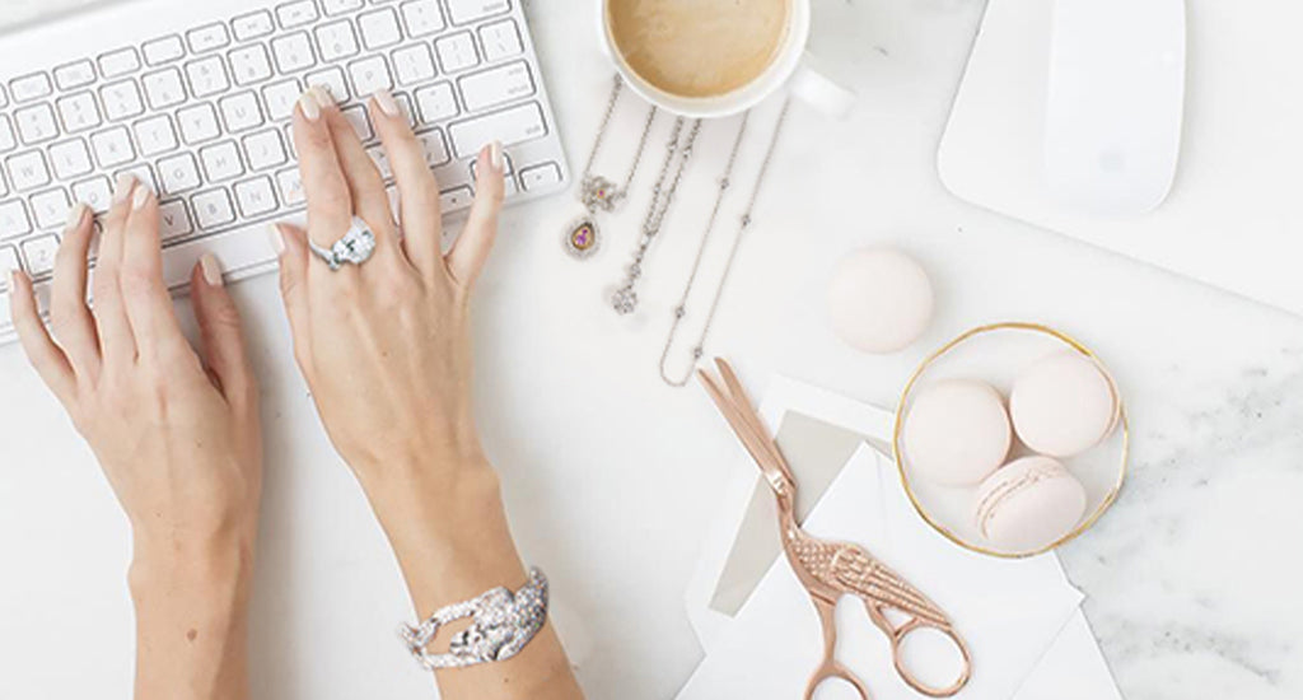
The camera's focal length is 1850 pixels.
Guess how far the macaron at (1064,405) is from the lens.
30.6 inches, roughly.
Tell me how far into the scene the silver cuff bracelet at (485,628) sits, measured from the camera.
Around 31.0 inches.
Compute the depth of the rose gold scissors in camera coordinates.
Around 31.9 inches.
What's the z-distance of the keyboard key at (498,129) from the camera?
30.5 inches.
Now find how far the keyboard key at (498,129) is from the pink macaron at (1030,504).
approx 10.7 inches
Find the distance between the pink macaron at (1030,504) and the camera.
About 30.4 inches.
The chain necklace at (731,251) — depth?
31.7 inches, roughly.
what depth is point (227,360) at
31.3 inches or so.
